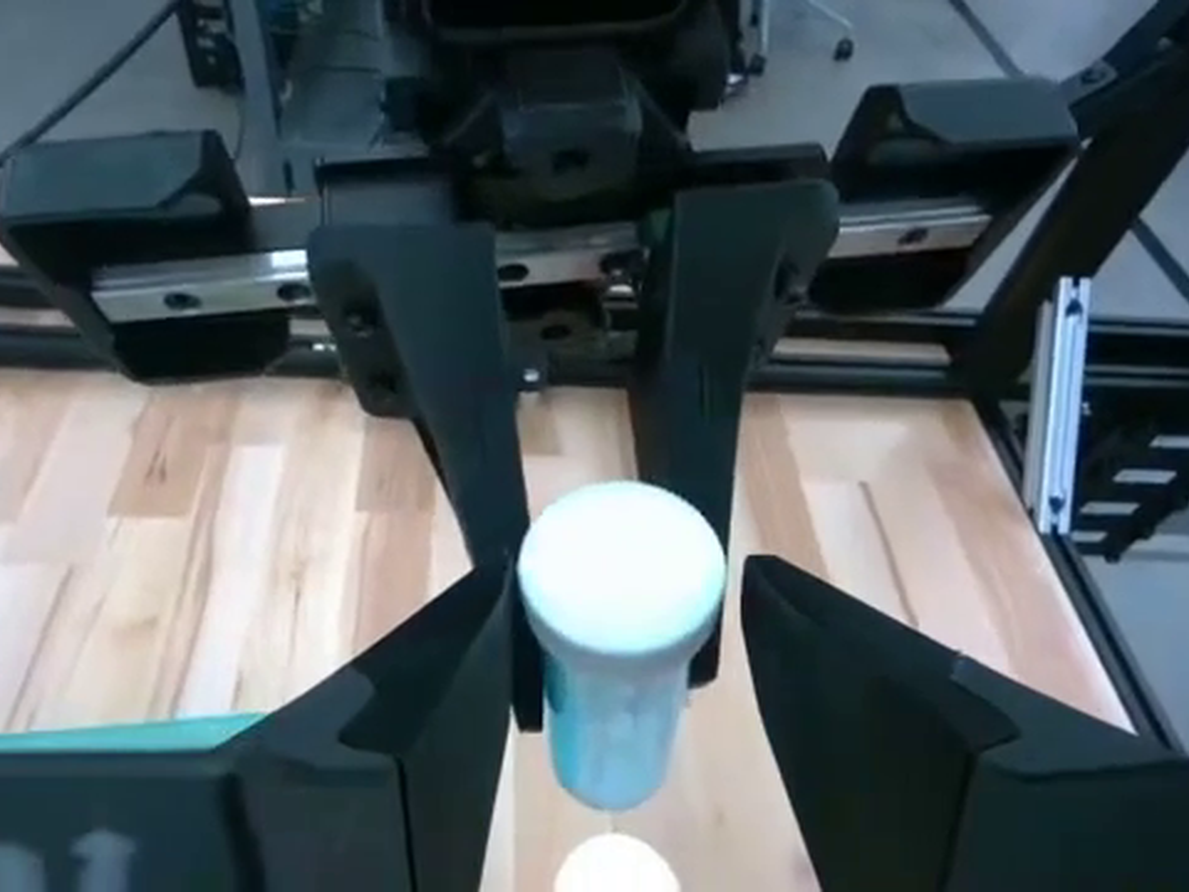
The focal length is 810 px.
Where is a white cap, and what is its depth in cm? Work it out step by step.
Pixel: (622, 553)
Opposite edges: (518, 569), (724, 569)
Apparent span = 724 - 518 = 206 px
Real span ≈ 2.6 cm
Distance = focal length * real span / apparent span = 810 * 2.6 / 206 = 10.2 cm
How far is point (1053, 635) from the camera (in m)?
0.44
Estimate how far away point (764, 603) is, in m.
0.10
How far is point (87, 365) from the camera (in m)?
0.49
